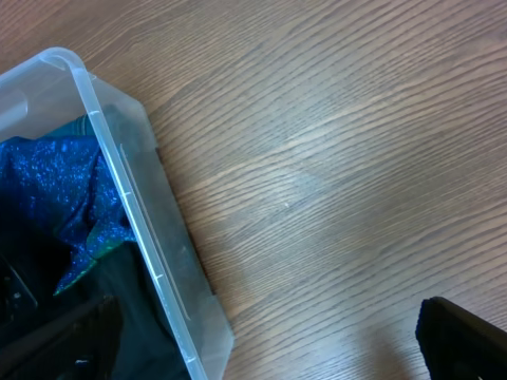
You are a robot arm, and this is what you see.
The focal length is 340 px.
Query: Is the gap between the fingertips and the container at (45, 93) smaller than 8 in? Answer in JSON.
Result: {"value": false}
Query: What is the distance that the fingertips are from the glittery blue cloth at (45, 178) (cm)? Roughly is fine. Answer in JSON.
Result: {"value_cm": 33}
